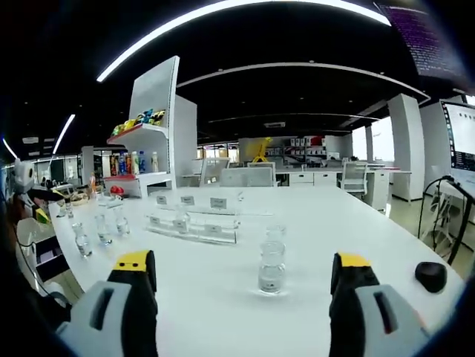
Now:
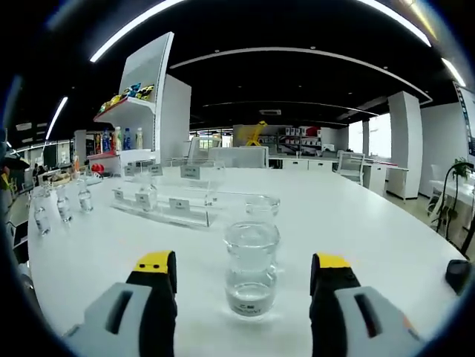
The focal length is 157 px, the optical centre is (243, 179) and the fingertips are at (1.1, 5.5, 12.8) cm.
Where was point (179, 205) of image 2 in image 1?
[212, 229]
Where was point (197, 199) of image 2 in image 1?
[226, 223]
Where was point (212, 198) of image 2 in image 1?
[238, 222]
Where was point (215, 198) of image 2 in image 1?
[239, 221]
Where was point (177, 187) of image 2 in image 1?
[207, 214]
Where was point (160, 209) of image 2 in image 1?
[196, 231]
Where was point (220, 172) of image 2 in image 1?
[242, 202]
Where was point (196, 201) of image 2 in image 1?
[225, 224]
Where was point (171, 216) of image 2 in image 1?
[205, 237]
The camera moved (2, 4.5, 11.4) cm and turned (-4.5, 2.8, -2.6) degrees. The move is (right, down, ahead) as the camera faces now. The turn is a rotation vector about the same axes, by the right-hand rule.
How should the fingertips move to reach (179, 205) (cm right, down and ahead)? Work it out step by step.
In image 1: (212, 229)
Lens distortion: too large to triangulate
Estimated depth ≈ 29.0 cm
Right of the camera ≈ -12.8 cm
Down from the camera ≈ 5.2 cm
From the fingertips = (right, down, depth) − fingertips = (-12.8, 5.2, 29.0) − (1.1, 5.5, 12.8) = (-13.9, -0.3, 16.2) cm
Would the fingertips close on that exact spot? no
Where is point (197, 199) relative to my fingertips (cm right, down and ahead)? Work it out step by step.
In image 1: (226, 223)
Lens distortion: small
Without the rotation = (226, 223) rotated by (4.5, -2.8, 2.6) degrees = (217, 209)
Parallax in x = 217 − 197 = 20 px
Pixels from centre = 217 − 243 = -26 px
Depth = (focal length × move right − pixels from centre × move ahead) / parallax = (157 × 2 − (-26) × 11.4) / 20 = (314 − (-296.4)) / 20 = 610.4 / 20 = 30.5 cm
Right of the camera ≈ -9.2 cm
Down from the camera ≈ 4.1 cm
From the fingertips = (right, down, depth) − fingertips = (-9.2, 4.1, 30.5) − (1.1, 5.5, 12.8) = (-10.3, -1.4, 17.7) cm
Would the fingertips close on that exact spot? no
